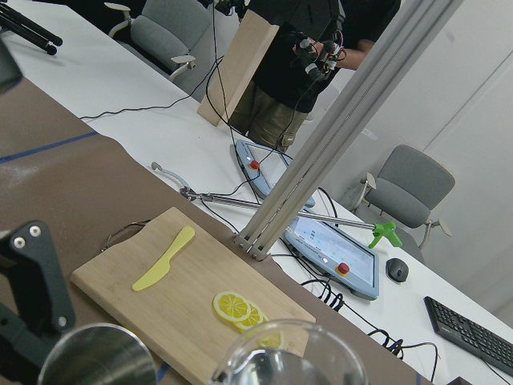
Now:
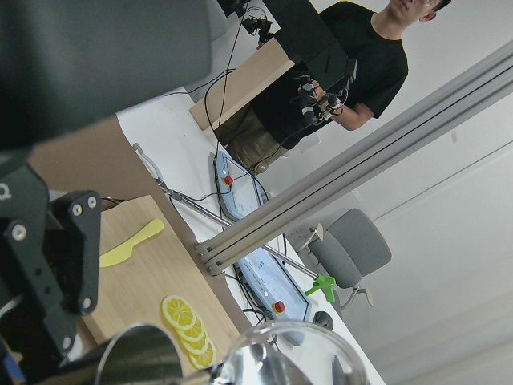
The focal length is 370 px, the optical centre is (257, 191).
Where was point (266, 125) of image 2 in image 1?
[276, 97]
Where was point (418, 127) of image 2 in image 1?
[405, 41]
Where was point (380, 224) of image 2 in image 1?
[432, 152]
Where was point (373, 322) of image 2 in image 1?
[458, 251]
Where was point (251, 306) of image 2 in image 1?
[314, 277]
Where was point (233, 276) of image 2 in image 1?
[287, 254]
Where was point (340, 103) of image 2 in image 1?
[338, 47]
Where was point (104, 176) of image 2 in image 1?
[125, 204]
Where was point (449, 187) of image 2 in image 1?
[492, 87]
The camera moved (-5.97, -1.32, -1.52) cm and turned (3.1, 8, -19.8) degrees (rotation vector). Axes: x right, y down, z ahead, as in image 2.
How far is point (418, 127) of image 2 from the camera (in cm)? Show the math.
In image 1: (405, 41)
Lens distortion: small
With the camera's turn undone = (405, 41) rotated by (-3.1, -8, 19.8) degrees = (382, 117)
Shift in x = 382 - 418 = -36 px
Pixels from centre = 382 - 257 = 125 px
Depth = (focal length * move right - pixels from centre * move ahead) / shift = (370 * (-5.97) - 125 * (-1.52)) / (-36) = (-2208.9 - (-190)) / (-36) = -2018.9 / (-36) = 56.1 cm
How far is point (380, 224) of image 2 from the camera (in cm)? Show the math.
In image 1: (432, 152)
Lens distortion: small
With the camera's turn undone = (432, 152) rotated by (-3.1, -8, 19.8) degrees = (373, 223)
Shift in x = 373 - 380 = -7 px, too small to triangulate
Depth ~ 252.3 cm
